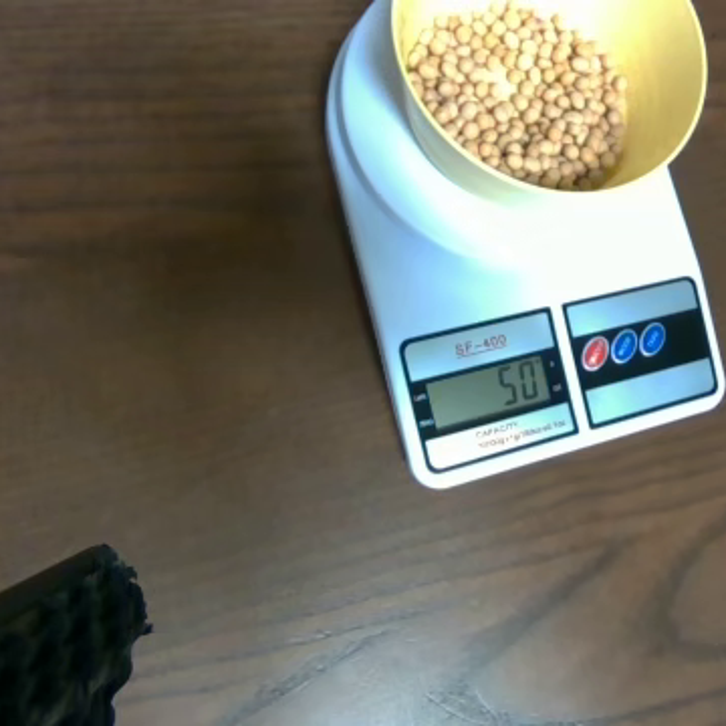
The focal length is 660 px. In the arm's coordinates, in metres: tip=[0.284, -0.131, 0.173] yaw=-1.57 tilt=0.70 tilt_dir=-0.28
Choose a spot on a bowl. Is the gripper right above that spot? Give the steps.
Bowl: at (648, 124)
Where the gripper would land: (345, 538)
Error right in the image ≈ 0.108 m
Error up in the image ≈ 0.164 m
Image right, in the arm's axes = (cos(yaw), sin(yaw)) = (cos(-1.57), sin(-1.57)) = (0.001, -1.000)
Image up, in the arm's axes = (-sin(yaw), cos(yaw)) = (1.000, 0.001)
Move = error right × image right + error up × image up = 0.108 × (0.001, -1.000) + 0.164 × (1.000, 0.001) = (0.164, -0.108) m
New position = tip + move = (0.284, -0.131) + (0.164, -0.108) = (0.448, -0.239) m
Length of the move = √(0.164² + (-0.108)²) = 0.196 m
Lined up (within 0.02 m)? 0.196 ≥ 0.02, so no
